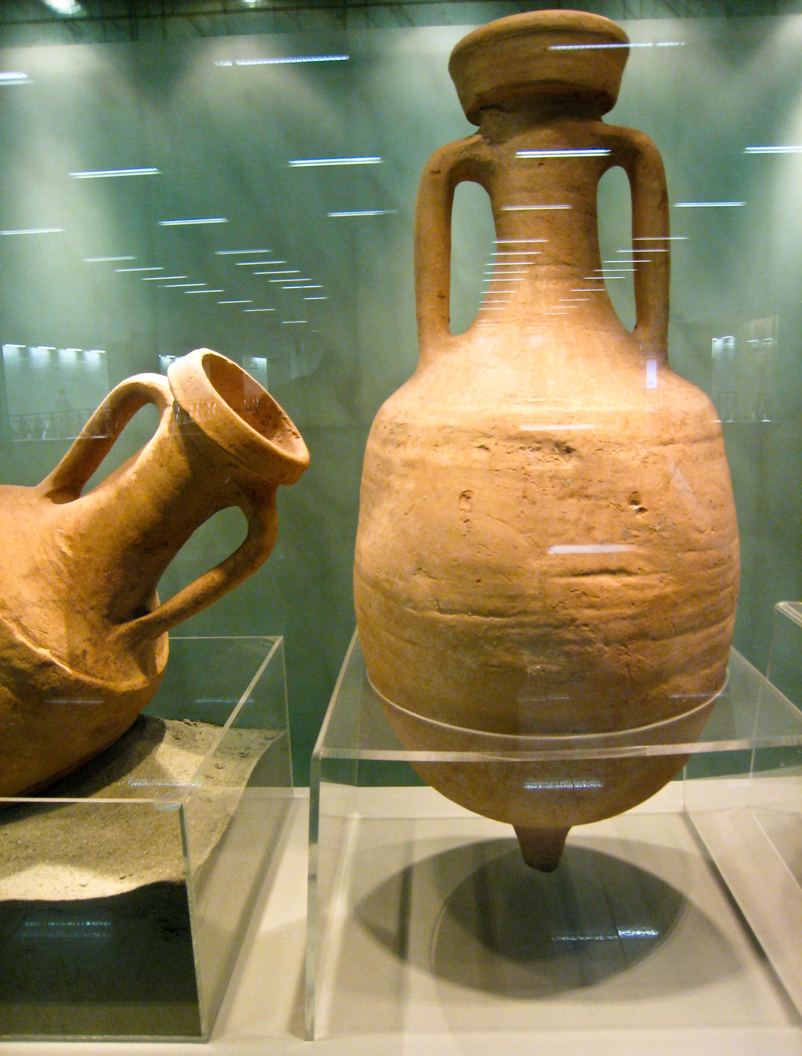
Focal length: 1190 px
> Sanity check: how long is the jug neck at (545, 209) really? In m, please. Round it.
About 0.20 metres.
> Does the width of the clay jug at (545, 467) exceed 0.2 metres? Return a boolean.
True
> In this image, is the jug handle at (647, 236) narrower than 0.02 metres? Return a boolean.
False
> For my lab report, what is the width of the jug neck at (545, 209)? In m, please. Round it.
About 0.09 metres.
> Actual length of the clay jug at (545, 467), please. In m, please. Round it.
About 0.71 metres.
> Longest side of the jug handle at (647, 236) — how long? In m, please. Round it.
About 0.21 metres.
